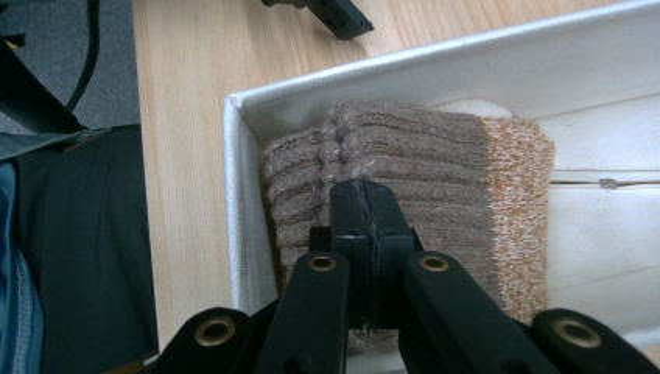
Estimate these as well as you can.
Input: Determine whether the long white tray @ (x=232, y=195) or the spot at pixel (x=612, y=125) is closer to the camera.
[A] the long white tray @ (x=232, y=195)
[B] the spot at pixel (x=612, y=125)
Output: [A] the long white tray @ (x=232, y=195)
Input: Where along the depth axis is the folded knitted cloth @ (x=436, y=164), counting from the camera?
[A] 13 cm
[B] 34 cm
[C] 8 cm
[D] 21 cm
Output: [A] 13 cm
Input: Find which of the spot at pixel (x=31, y=102) and the spot at pixel (x=609, y=251) lies farther from the camera.
[A] the spot at pixel (x=609, y=251)
[B] the spot at pixel (x=31, y=102)
Output: [B] the spot at pixel (x=31, y=102)
Input: Estimate the extra distance from the camera to the spot at pixel (x=94, y=49) compared with the spot at pixel (x=133, y=239).
[A] 7 cm
[B] 13 cm
Output: [B] 13 cm
Input: The spot at pixel (x=330, y=285) — depth?
[A] 6 cm
[B] 4 cm
Output: [A] 6 cm
Input: So how far is the folded knitted cloth @ (x=436, y=164) from the spot at pixel (x=330, y=285)?
[A] 8 cm
[B] 32 cm
[C] 16 cm
[D] 63 cm
Output: [A] 8 cm
Input: Can you estimate how far the spot at pixel (x=133, y=239) is from the long white tray @ (x=232, y=195)?
[A] 190 cm
[B] 22 cm
[C] 45 cm
[D] 92 cm
Output: [B] 22 cm
